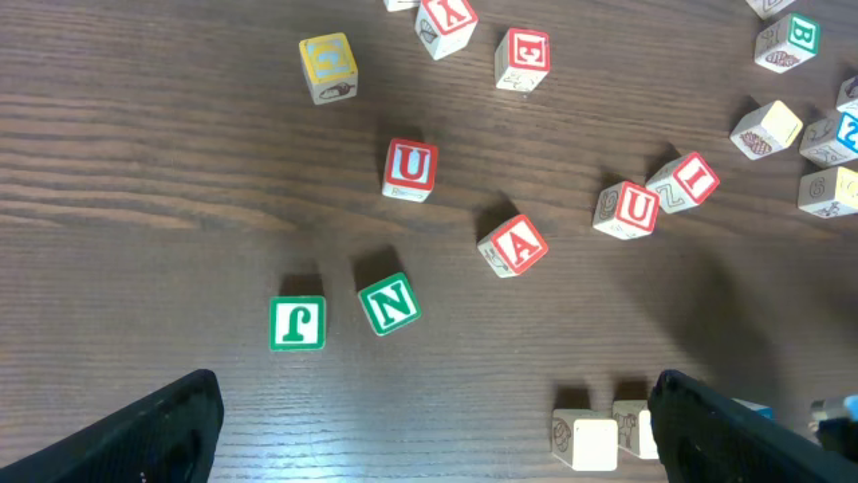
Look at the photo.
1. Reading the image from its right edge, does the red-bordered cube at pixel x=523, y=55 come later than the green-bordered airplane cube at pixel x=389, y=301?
No
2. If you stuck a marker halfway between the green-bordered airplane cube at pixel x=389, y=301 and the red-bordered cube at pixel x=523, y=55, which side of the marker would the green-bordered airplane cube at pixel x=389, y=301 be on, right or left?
Left
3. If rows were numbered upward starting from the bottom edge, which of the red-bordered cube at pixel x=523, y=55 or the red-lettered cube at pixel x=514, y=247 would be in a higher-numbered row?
The red-bordered cube
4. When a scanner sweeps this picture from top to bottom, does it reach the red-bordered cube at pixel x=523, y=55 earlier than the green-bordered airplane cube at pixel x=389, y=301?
Yes
